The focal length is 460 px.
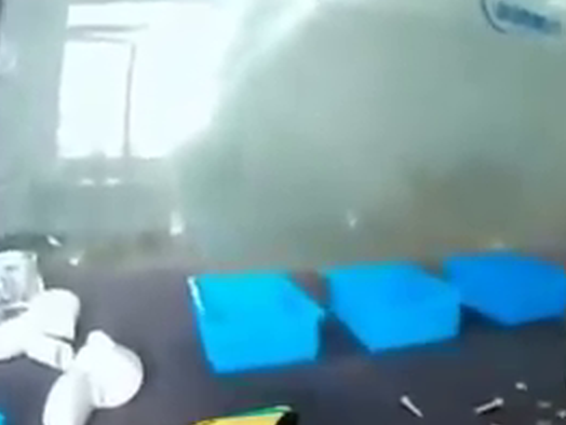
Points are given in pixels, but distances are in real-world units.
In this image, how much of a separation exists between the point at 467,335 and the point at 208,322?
0.32 meters

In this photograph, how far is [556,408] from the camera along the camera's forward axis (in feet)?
1.05

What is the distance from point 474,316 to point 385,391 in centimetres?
25.8

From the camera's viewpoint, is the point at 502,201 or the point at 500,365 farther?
the point at 502,201

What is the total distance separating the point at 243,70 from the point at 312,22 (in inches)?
5.77

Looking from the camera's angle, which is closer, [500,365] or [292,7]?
[500,365]

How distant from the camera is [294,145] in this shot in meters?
0.78

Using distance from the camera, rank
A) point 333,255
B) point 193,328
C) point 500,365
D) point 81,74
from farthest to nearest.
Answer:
1. point 333,255
2. point 81,74
3. point 193,328
4. point 500,365

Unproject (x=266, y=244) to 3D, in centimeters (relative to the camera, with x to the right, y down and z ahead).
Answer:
(-2.8, 5.4, 78.3)

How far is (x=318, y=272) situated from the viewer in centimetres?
79.6

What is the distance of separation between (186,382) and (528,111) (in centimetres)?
84.0

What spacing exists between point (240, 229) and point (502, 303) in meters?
0.43

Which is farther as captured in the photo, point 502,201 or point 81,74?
point 502,201

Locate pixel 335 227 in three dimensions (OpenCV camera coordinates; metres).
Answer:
(0.093, 0.026, 0.802)

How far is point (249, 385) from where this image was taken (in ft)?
1.42

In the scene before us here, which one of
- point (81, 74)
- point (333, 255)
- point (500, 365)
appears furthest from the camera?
point (333, 255)

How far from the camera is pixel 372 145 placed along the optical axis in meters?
0.80

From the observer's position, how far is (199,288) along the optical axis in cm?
58.9

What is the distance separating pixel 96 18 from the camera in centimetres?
69.0

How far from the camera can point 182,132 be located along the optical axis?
738mm

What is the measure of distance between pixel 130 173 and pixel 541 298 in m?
0.65

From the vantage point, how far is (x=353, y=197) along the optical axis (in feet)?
2.63

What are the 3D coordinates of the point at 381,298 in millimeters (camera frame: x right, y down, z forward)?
(125, 112, 577)
